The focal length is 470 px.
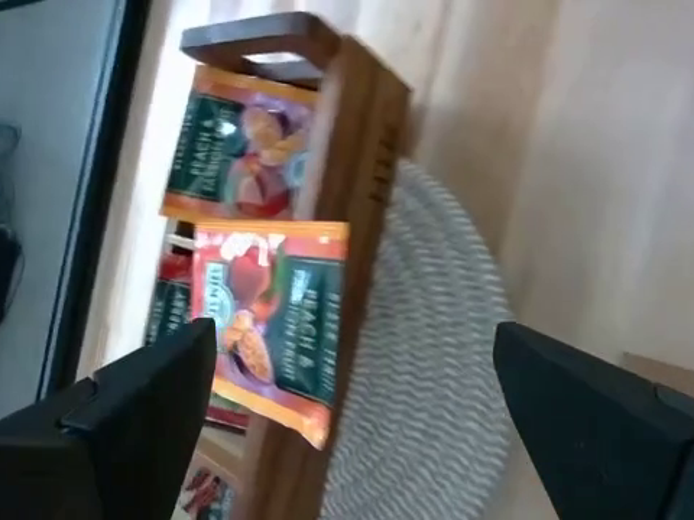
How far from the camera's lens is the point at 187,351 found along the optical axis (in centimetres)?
8.5

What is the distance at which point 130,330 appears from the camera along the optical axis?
0.987 feet

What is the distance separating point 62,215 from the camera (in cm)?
210.1

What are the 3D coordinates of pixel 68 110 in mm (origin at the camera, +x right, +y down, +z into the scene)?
(-1340, -721, 2173)

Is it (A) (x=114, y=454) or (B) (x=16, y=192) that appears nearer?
(A) (x=114, y=454)

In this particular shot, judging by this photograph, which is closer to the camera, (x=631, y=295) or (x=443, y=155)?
(x=631, y=295)

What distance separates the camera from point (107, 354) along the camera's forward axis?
12.31 inches

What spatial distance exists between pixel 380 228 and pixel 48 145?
2.61m

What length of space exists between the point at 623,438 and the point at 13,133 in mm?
3152

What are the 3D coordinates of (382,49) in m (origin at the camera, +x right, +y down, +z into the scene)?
(0.016, -0.096, 0.216)

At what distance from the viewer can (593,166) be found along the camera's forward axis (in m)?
0.16

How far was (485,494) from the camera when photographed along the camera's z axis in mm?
167

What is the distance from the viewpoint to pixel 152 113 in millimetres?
312

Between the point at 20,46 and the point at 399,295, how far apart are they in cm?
326.3

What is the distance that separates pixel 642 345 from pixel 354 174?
11.0 cm

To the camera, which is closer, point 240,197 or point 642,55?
point 642,55

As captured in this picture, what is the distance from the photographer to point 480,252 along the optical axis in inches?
6.90
